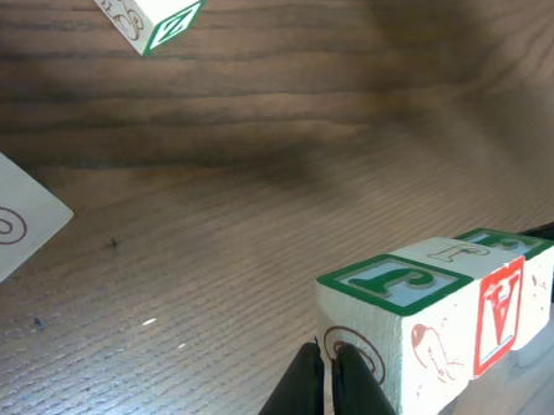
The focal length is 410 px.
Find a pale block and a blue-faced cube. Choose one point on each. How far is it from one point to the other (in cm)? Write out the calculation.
Pale block: at (539, 249), depth: about 12.9 cm
Blue-faced cube: at (422, 303), depth: about 9.0 cm
Offset in the image plane: about 4.7 cm
Depth offset = 12.9 - 9.0 = 3.9 cm
Straight-line distance = sqrt(offset in the image plane^2 + depth offset^2) = sqrt(4.7^2 + 3.9^2) = 6.1 cm
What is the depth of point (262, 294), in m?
0.20
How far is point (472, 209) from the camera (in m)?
0.31
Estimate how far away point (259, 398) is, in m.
0.20
